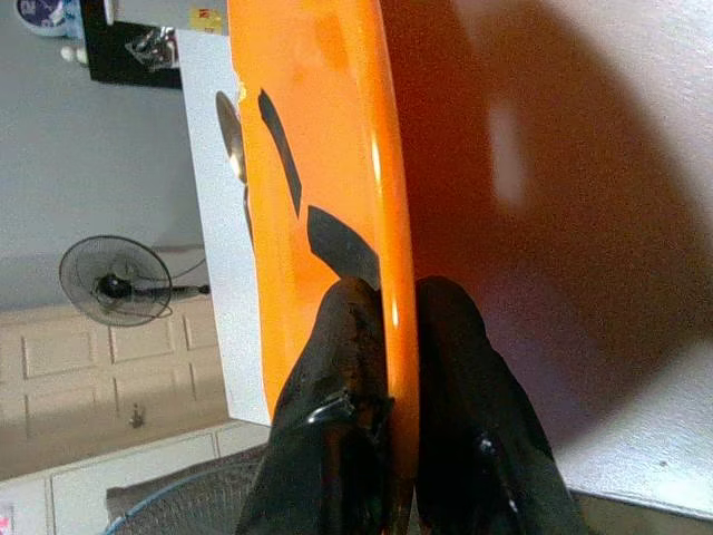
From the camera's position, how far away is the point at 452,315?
0.071m

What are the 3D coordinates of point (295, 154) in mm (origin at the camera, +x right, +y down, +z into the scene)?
(-19, -33, 139)

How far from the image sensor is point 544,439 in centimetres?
6.1

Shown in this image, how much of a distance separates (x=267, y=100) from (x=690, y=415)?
6.41 inches

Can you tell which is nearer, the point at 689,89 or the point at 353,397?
the point at 353,397

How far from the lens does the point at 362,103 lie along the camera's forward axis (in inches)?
2.28

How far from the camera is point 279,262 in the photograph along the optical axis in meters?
0.213

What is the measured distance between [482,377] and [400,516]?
0.078 ft

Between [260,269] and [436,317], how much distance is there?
0.179 m

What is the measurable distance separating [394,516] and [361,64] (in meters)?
0.061

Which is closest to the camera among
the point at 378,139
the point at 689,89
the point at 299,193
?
the point at 378,139

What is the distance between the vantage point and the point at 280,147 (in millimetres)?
162

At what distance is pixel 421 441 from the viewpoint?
6.4 centimetres

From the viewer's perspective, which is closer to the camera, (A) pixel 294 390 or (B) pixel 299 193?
(A) pixel 294 390

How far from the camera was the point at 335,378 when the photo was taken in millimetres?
60

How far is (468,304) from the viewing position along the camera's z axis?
76 millimetres

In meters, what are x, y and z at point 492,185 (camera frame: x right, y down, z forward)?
(0.034, -0.019, 0.114)

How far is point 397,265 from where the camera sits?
0.061 meters

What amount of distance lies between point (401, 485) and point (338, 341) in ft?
0.073

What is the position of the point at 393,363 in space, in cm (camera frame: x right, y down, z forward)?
(0.5, 1.4, 6.2)

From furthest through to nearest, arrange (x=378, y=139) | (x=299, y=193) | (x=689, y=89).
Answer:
(x=299, y=193), (x=689, y=89), (x=378, y=139)

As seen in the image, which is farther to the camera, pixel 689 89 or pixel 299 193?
pixel 299 193

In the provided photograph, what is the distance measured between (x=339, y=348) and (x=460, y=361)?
0.017 meters
